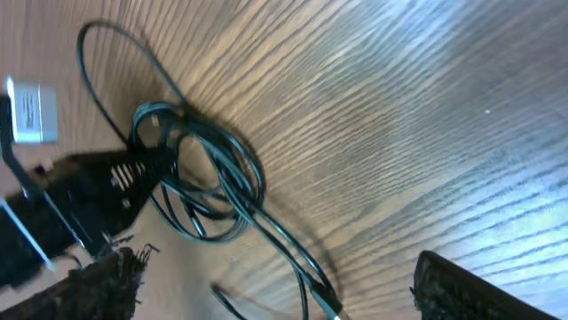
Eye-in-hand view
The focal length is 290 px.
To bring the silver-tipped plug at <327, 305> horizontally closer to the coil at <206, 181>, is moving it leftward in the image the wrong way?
no
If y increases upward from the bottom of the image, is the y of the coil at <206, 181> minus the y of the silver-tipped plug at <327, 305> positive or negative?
positive
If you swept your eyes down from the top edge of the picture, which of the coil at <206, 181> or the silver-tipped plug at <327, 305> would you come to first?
the coil
